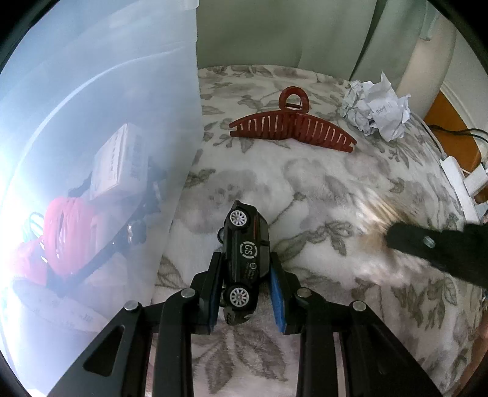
* **depth to the black toy car:** 106 millimeters.
* **the black toy car aperture needed:** 26 millimeters.
